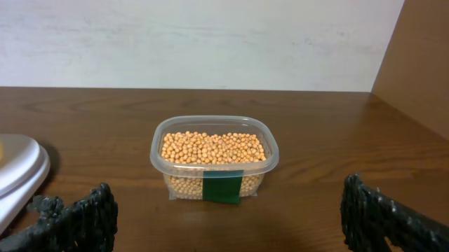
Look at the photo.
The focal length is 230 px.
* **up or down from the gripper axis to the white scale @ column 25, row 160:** down
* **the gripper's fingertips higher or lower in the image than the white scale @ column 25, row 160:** lower
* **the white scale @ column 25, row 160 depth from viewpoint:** 11 in
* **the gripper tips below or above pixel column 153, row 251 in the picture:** above
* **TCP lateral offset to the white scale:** left: 10 in
